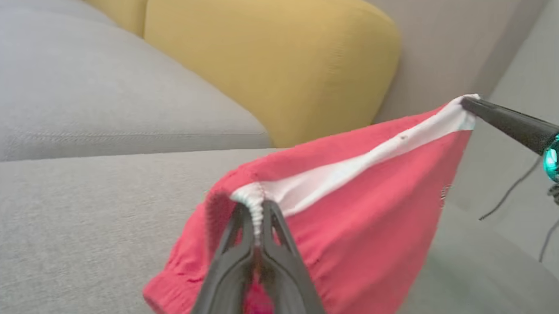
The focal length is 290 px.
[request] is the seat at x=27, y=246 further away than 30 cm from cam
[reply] no
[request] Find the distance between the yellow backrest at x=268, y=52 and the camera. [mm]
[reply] ~807 mm
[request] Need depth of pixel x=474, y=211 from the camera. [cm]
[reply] ~94.7 cm
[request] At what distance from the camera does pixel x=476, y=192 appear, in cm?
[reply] ~94.5 cm
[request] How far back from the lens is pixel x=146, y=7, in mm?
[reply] ~1388 mm
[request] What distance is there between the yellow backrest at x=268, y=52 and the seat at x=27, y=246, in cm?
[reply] ~73.1 cm
